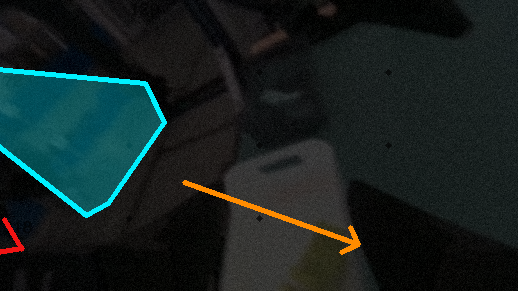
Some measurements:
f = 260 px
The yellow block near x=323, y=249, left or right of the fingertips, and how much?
5.8 centimetres to the right

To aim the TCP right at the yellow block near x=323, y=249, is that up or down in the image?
Down

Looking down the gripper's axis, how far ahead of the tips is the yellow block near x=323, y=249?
13.2 centimetres

